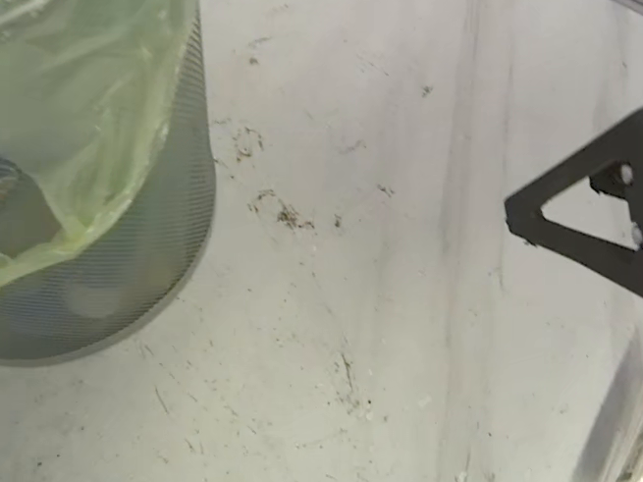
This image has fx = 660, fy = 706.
The camera depth at the point at (229, 48) is 0.55 m.
From the viewpoint, the point at (628, 14) is farther than the point at (93, 283) by approximately 0.22 m.
Depth-wise, the point at (379, 86) exceeds the point at (631, 133) by 0.32 m.
Along the camera's viewing axis, the point at (379, 384) is 0.44 m out.
The z-distance from the camera to the point at (125, 116) is 0.26 m.
The point at (125, 116) and the point at (229, 48) are 0.31 m apart.
A straight line from the point at (379, 86) to the point at (93, 283) would be 0.28 m long.
